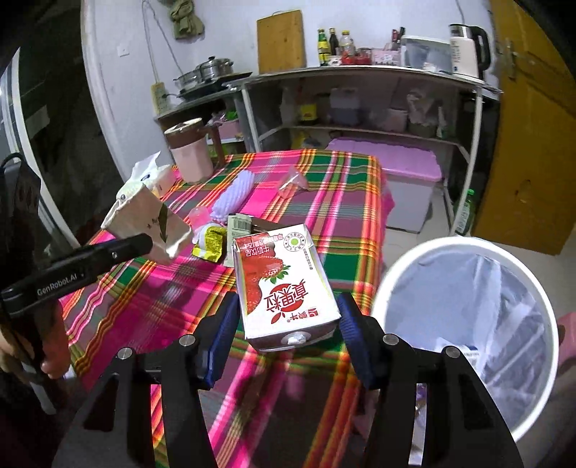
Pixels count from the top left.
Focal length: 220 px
Order the strawberry milk carton at (x=281, y=284) and the yellow wrapper at (x=209, y=245) by distance to the camera: which is closest? Reply in plain English.

Pretty sure it's the strawberry milk carton.

Need to know if the white lined trash bin at (x=464, y=324) is further from the camera than the spot at pixel (x=436, y=90).

no

Is the distance from the camera to the spot at pixel (x=127, y=290) greater than the distance to the spot at pixel (x=439, y=109)?

no

Measure the spot at pixel (x=368, y=181) to the strawberry milk carton at (x=281, y=284), straight line. I need it in m. Reply in plain English.

Estimated: 0.285 meters.

what depth is the spot at pixel (x=272, y=124) at
I need it in m. Reply in plain English.

Close to 1.125 meters.

Which of the two, the spot at pixel (x=199, y=165) or the spot at pixel (x=161, y=109), is further from the camera? Reply in plain English.

The spot at pixel (x=161, y=109) is further.

Estimate depth: the spot at pixel (x=368, y=181). I need it in m. Reply in plain English.

Depth: 0.338 meters.

